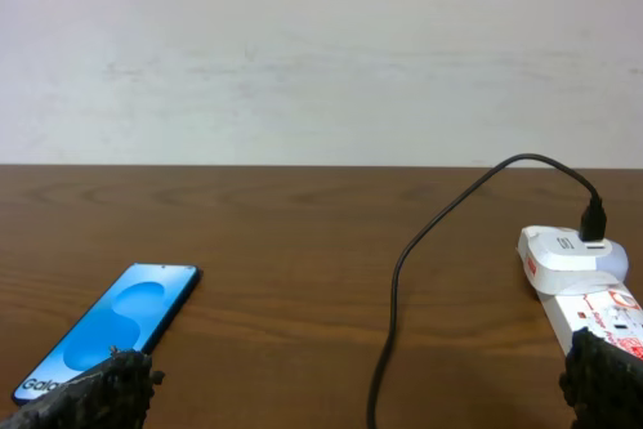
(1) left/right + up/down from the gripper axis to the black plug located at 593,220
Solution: 194 millimetres to the right, 57 millimetres down
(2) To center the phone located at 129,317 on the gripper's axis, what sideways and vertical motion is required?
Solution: 180 millimetres to the left, 139 millimetres down
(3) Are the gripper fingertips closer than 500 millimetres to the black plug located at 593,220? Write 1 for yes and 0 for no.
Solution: 1
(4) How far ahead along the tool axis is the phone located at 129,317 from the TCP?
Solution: 211 millimetres
